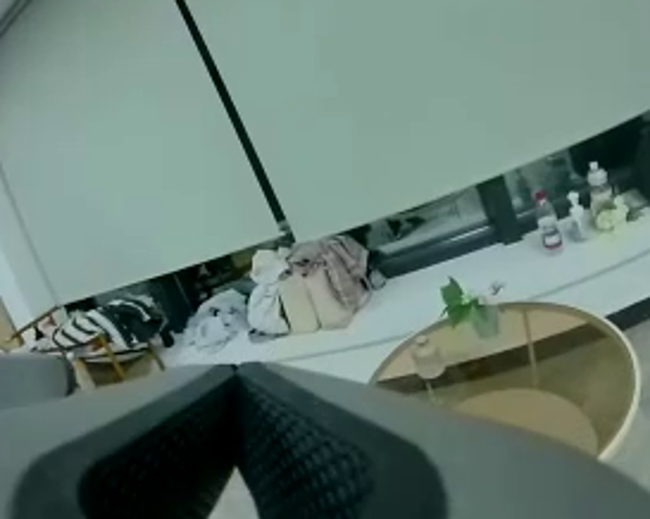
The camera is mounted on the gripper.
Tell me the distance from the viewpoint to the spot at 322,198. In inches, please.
57.3 inches.

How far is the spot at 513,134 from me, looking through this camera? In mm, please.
1235 millimetres.

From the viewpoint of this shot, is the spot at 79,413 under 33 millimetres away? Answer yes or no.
No.

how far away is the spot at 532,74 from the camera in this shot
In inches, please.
44.9 inches.

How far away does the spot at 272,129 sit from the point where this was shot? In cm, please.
137.4 centimetres.

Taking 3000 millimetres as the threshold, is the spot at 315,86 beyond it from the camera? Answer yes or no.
No.

